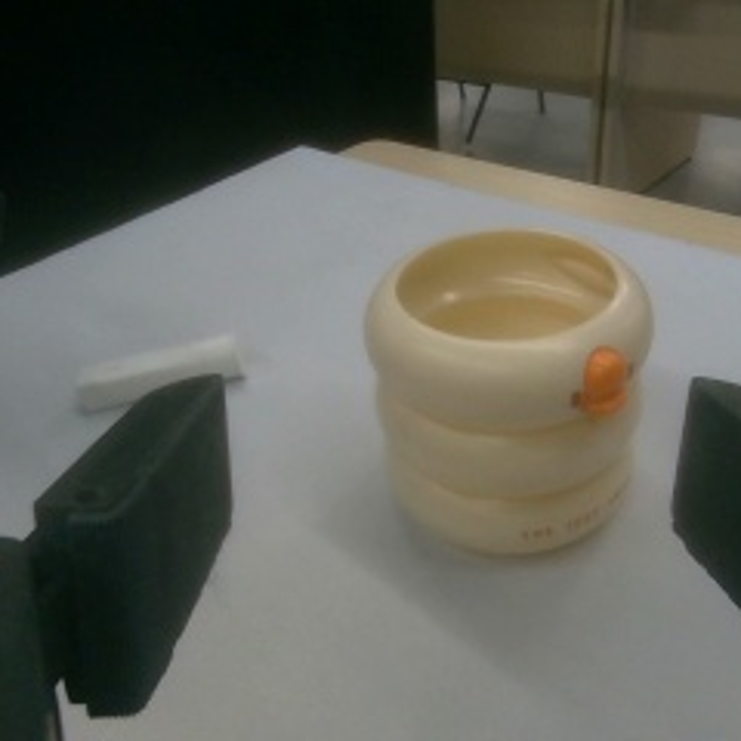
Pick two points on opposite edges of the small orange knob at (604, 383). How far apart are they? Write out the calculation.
True span ≈ 2.2 cm
Opposite edges: (593, 416), (616, 352)
Span in the image = sqrt((616 - 593)^2 + (416 - 352)^2) = 68 px
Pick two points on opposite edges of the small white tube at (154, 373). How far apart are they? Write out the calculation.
True span ≈ 8.6 cm
Opposite edges: (79, 391), (235, 354)
Span in the image = sqrt((235 - 79)^2 + (391 - 354)^2) = 160 px
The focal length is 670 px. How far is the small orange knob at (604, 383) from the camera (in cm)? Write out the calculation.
Depth = focal length * true span / span in the image = 670 * 2.2 / 68 = 21.7 cm
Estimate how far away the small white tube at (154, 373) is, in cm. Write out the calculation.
Depth = focal length * true span / span in the image = 670 * 8.6 / 160 = 36.0 cm
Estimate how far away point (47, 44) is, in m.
0.525
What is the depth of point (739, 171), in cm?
221.6
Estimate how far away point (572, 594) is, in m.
0.251
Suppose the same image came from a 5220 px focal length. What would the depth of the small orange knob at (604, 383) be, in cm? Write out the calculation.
Depth = focal length * true span / span in the image = 5220 * 2.2 / 68 = 168.9 cm
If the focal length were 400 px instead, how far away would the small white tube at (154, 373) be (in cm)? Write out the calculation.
Depth = focal length * true span / span in the image = 400 * 8.6 / 160 = 21.5 cm
